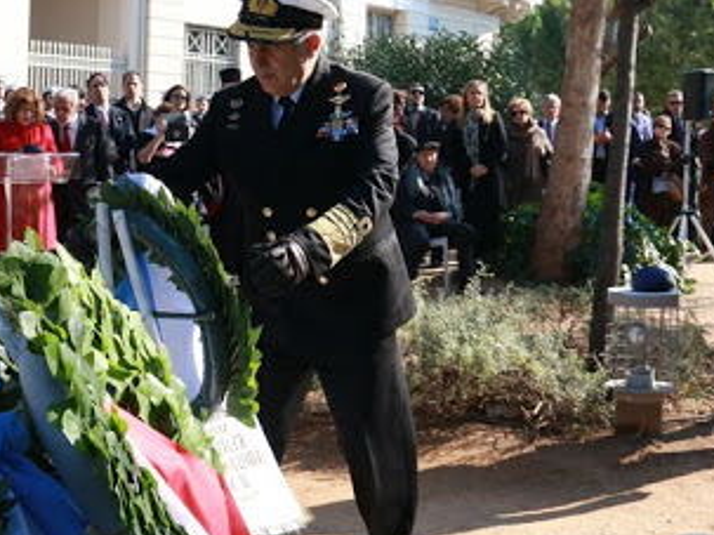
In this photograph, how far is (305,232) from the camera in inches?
152

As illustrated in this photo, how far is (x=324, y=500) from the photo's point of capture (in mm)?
6271

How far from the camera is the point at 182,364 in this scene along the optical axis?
11.5 feet

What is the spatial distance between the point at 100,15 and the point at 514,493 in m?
22.3

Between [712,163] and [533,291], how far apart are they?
7151mm

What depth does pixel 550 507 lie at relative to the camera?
6.26 m

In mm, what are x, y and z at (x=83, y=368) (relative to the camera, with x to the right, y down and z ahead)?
(-484, 179, 2396)

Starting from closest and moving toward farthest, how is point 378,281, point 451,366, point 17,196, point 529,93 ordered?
1. point 378,281
2. point 451,366
3. point 17,196
4. point 529,93

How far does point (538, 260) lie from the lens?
12229mm

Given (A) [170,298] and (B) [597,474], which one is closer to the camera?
(A) [170,298]

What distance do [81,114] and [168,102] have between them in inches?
40.8

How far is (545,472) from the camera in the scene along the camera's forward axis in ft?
22.4

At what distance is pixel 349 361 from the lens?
4.44m

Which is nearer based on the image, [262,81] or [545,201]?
[262,81]

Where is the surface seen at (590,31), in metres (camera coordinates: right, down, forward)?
(2.06, -2.08, 11.86)

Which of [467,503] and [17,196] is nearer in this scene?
[467,503]

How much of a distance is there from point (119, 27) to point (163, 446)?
2501 centimetres

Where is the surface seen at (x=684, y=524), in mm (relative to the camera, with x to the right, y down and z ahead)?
(1443, 1130, 5996)

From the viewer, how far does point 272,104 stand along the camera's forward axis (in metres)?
4.52

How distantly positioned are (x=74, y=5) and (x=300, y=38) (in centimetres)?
2475

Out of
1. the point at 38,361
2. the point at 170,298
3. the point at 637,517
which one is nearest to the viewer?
the point at 38,361

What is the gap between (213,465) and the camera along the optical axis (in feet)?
9.20

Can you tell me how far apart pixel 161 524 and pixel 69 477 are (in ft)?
0.58
